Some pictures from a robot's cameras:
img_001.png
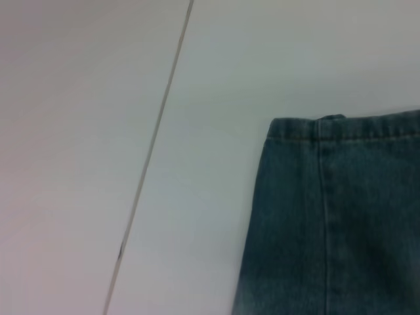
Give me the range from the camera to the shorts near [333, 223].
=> 30.6 cm
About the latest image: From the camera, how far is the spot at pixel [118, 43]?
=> 55.0 cm
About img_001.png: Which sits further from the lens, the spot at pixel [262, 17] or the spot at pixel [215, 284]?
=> The spot at pixel [262, 17]
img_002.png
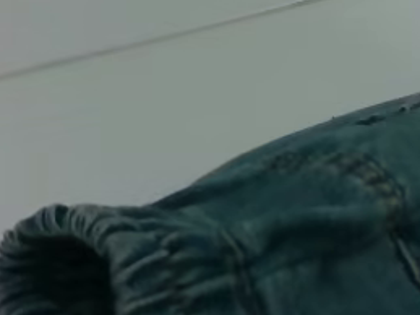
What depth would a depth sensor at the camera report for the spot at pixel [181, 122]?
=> 42.3 cm
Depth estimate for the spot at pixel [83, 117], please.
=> 42.3 cm
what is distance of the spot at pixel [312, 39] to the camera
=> 49.9 cm
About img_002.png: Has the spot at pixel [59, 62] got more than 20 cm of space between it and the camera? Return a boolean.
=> True
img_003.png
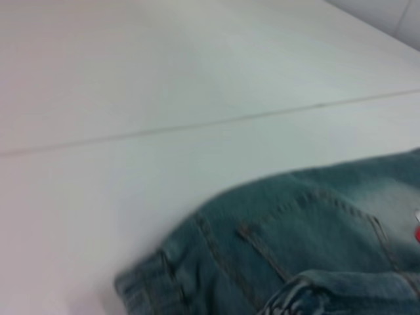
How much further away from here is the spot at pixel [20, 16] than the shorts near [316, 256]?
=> 29.6 cm
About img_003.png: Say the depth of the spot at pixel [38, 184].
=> 36.3 cm
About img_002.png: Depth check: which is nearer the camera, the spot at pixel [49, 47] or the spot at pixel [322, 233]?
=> The spot at pixel [322, 233]
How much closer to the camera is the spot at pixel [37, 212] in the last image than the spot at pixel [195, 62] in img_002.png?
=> 13.4 cm
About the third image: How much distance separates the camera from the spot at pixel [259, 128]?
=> 52.5 cm
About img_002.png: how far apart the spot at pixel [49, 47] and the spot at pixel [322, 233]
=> 20.6 cm
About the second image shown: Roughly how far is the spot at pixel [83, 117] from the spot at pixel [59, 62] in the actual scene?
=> 5.2 cm
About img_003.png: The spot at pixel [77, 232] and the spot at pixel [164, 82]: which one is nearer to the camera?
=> The spot at pixel [77, 232]
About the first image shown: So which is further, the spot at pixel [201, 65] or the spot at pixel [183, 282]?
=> The spot at pixel [201, 65]
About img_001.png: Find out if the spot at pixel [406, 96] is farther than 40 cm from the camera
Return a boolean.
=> False
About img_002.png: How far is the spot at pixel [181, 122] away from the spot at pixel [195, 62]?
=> 5.8 cm
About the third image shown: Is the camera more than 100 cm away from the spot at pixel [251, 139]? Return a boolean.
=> False
